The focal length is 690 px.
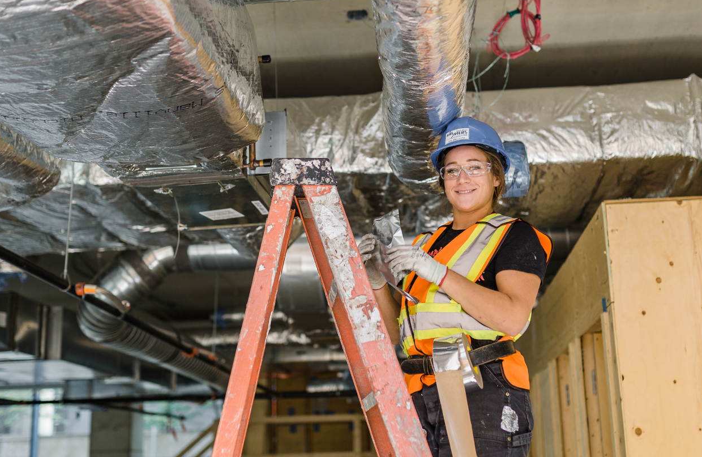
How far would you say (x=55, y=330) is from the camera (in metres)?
6.27

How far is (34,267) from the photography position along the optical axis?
342cm

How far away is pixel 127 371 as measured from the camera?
8053mm

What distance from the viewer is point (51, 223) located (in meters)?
3.87

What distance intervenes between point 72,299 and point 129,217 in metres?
4.04

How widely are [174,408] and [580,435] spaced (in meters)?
11.6

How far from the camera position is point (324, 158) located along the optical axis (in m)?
1.71

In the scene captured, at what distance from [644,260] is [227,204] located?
1745mm

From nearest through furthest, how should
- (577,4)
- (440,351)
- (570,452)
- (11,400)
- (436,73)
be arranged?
(440,351), (436,73), (577,4), (570,452), (11,400)

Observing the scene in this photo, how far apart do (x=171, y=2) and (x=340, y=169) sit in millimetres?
1931

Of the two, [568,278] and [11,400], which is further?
[11,400]

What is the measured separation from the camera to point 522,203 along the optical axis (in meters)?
3.72

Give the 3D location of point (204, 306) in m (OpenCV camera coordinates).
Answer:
(-1.82, 0.97, 8.63)

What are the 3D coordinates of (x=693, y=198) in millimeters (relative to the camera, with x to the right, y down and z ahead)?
(1343, -118, 2619)

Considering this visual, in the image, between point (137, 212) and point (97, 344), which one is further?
point (97, 344)

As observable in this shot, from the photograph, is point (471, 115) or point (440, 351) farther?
point (471, 115)

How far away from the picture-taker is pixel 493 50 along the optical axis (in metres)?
3.19

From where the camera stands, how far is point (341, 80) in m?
4.07

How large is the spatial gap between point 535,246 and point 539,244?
28 millimetres

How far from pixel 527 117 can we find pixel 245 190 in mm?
1456

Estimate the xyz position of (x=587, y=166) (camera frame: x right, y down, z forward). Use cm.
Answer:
(117, -31, 335)

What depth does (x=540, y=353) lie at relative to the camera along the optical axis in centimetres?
455

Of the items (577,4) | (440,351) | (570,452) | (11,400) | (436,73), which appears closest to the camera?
(440,351)
